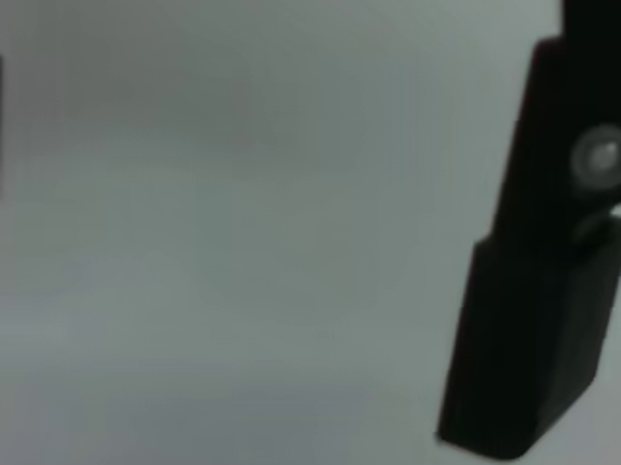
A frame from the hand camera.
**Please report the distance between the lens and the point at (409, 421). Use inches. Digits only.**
8.2

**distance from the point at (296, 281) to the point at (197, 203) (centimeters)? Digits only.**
2.3

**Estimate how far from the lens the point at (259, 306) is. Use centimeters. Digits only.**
21.2

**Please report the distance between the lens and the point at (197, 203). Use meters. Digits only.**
0.217

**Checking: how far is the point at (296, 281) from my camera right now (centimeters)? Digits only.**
21.3

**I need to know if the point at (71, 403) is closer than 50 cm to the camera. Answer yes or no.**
yes

